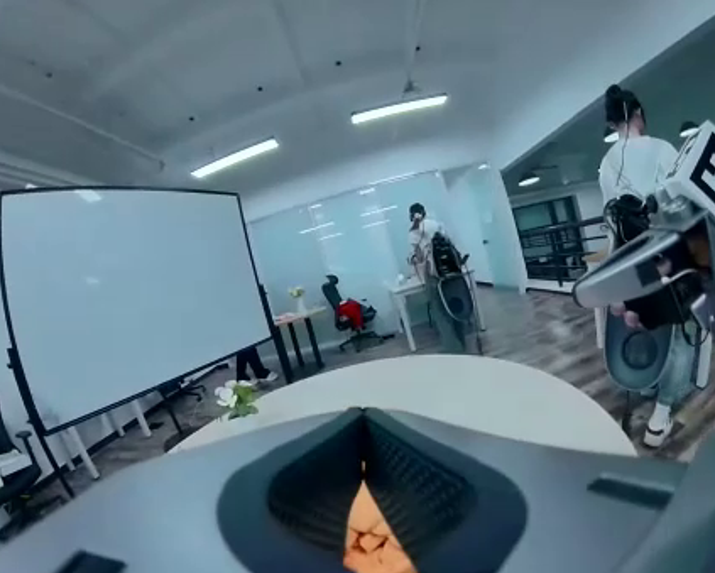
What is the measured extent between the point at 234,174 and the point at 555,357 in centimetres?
508.4

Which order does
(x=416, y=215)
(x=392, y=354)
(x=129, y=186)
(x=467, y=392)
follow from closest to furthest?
(x=467, y=392) → (x=129, y=186) → (x=416, y=215) → (x=392, y=354)

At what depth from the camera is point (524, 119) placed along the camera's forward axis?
276.0 cm

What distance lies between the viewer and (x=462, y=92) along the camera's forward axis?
10.922ft

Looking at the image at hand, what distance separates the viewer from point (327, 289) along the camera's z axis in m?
3.62

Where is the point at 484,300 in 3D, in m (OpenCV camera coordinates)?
(2.210, 0.239, 4.168)

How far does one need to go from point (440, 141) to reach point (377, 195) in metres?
1.47

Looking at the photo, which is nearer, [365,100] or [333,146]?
[365,100]

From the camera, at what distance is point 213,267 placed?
1.20 metres

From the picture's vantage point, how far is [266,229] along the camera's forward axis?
4035 millimetres

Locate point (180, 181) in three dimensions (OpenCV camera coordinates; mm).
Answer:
(-3166, -1869, 3811)

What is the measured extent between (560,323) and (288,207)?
409.2 centimetres

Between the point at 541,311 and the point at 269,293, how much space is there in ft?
13.00

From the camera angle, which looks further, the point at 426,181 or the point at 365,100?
the point at 426,181

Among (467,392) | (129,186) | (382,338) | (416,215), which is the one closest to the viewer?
(467,392)

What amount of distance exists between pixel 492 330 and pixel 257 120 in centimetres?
426.7

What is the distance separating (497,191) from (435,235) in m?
2.38

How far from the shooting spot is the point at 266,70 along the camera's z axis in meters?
2.46

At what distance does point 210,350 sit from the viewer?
110.7 centimetres

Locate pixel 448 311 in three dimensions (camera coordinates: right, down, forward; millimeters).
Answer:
(900, 252, 2422)

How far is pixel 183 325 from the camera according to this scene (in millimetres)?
1016

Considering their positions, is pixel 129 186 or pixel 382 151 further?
pixel 382 151

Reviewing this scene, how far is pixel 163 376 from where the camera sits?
89.5 cm
